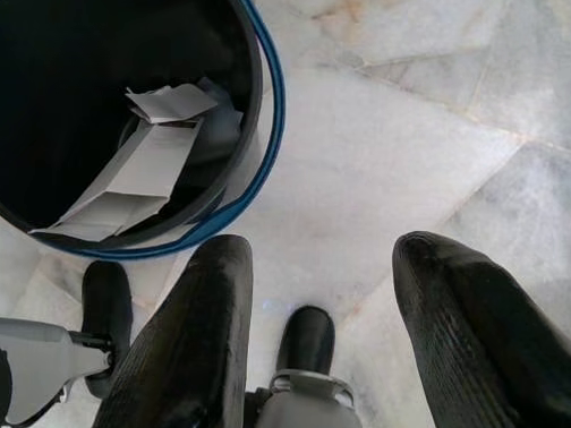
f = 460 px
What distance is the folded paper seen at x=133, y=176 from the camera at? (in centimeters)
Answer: Close to 41.6 cm.
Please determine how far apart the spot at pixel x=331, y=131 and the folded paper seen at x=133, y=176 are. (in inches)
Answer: Around 12.0 in.
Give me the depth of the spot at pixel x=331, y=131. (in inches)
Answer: Roughly 24.9 in from the viewpoint.
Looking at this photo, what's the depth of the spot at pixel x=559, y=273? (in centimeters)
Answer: About 61.0 cm from the camera.
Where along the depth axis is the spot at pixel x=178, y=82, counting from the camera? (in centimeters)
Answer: Close to 59.3 cm.
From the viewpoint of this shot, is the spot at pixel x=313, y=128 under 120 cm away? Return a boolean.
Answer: true
